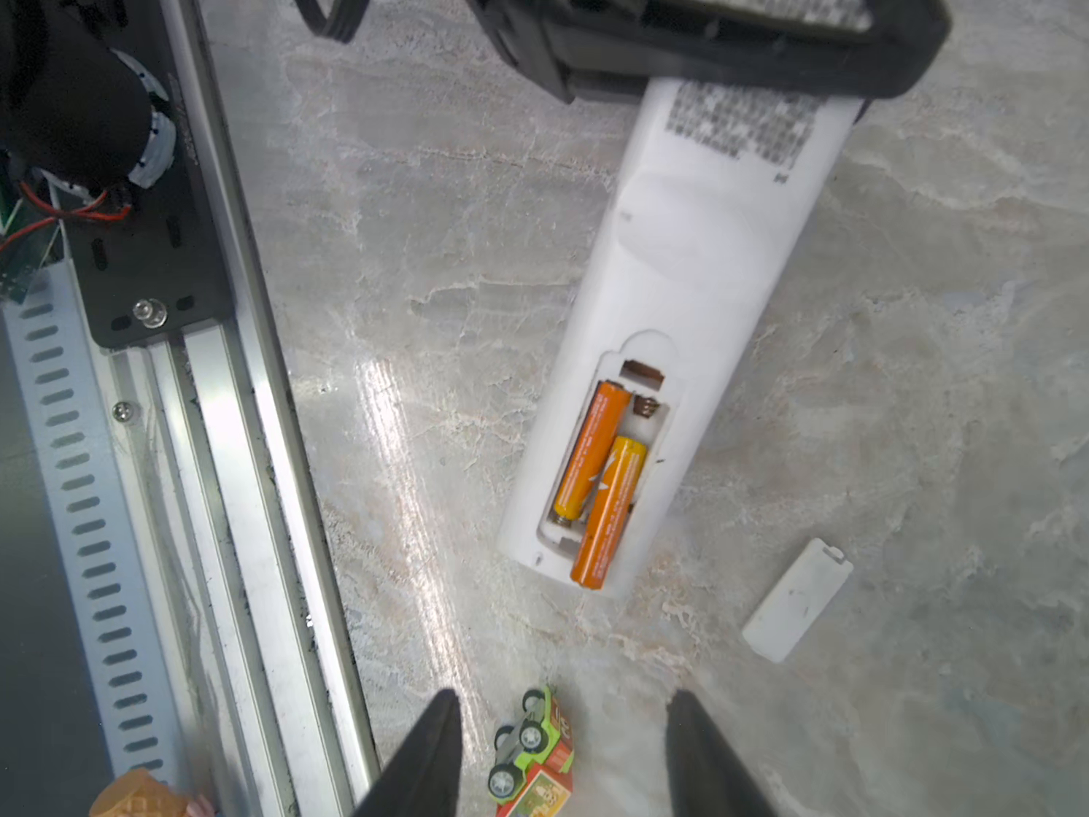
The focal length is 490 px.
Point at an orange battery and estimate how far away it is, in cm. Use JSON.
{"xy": [627, 451], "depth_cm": 14.2}
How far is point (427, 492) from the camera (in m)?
0.26
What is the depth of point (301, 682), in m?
0.26
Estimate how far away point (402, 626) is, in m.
0.25
